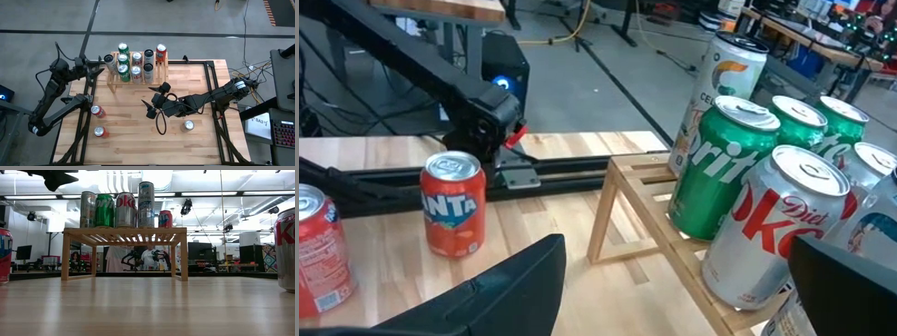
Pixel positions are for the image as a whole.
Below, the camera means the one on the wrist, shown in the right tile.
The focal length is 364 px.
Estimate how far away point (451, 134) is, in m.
0.466
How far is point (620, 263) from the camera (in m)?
0.509
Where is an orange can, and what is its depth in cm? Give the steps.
Position in the image: (454, 217)
Edge pixels: (452, 150), (452, 257)
Span in pixels = 257 − 150 = 107 px
Real span ≈ 12.7 cm
Depth = focal length × real span / span in pixels = 364 × 12.7 / 107 = 43.2 cm
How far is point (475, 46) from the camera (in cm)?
132.3
